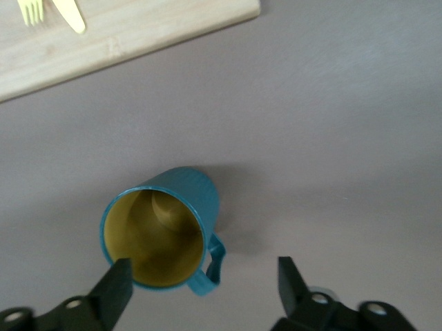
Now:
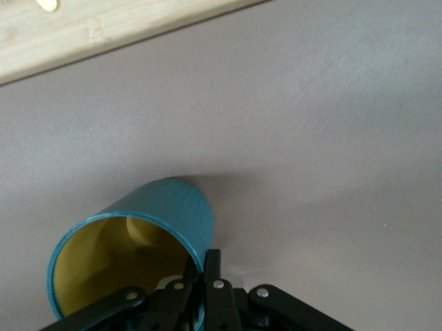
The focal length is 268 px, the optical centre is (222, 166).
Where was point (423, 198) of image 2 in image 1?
[375, 177]
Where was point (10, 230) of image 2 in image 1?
[45, 206]
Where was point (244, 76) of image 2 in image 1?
[231, 80]
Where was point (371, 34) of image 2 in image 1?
[330, 46]
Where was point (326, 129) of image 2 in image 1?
[296, 122]
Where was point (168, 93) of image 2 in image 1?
[171, 94]
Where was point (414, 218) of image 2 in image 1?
[368, 193]
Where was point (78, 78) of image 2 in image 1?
[100, 83]
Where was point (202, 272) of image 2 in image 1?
on the gripper
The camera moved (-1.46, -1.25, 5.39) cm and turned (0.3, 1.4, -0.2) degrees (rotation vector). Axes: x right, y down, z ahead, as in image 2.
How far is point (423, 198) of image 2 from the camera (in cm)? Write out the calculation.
Same point in image 1: (375, 177)
Lens distortion: small
Without the rotation = (375, 177) rotated by (-0.3, -1.4, 0.2) degrees = (366, 179)
Parallax in x = 366 − 423 = -57 px
Pixels from centre = 366 − 222 = 144 px
Depth = (focal length × move right − pixels from centre × move ahead) / parallax = (268 × (-1.46) − 144 × 5.39) / (-57) = (-391.28 − 776.16) / (-57) = -1167.44 / (-57) = 20.5 cm
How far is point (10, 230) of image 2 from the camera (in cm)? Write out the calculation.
Same point in image 1: (45, 206)
Lens distortion: small
Without the rotation = (45, 206) rotated by (-0.3, -1.4, 0.2) degrees = (35, 207)
Parallax in x = 35 − 10 = 25 px
Pixels from centre = 35 − 222 = -187 px
Depth = (focal length × move right − pixels from centre × move ahead) / parallax = (268 × (-1.46) − (-187) × 5.39) / 25 = (-391.28 − (-1007.93)) / 25 = 616.65 / 25 = 24.7 cm
